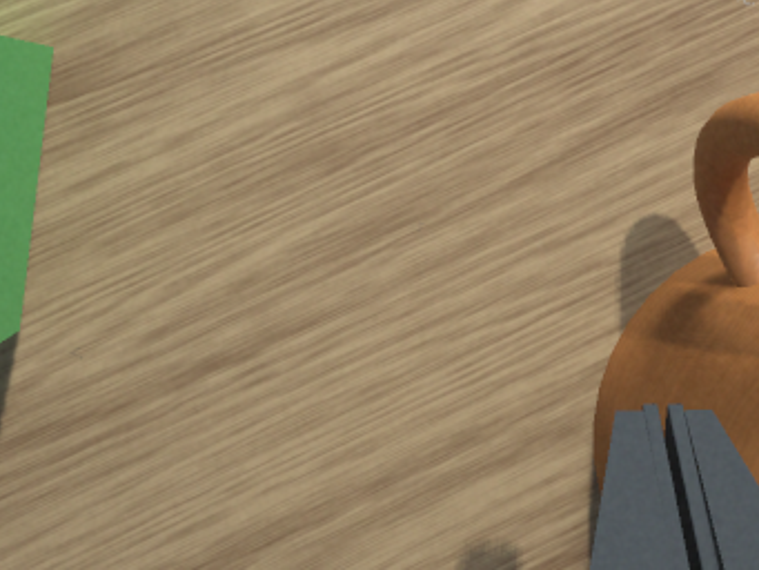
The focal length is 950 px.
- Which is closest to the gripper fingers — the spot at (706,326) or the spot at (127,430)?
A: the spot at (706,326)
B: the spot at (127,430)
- A
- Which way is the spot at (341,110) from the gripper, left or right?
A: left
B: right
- A
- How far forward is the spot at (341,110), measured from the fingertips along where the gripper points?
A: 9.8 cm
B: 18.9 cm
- A
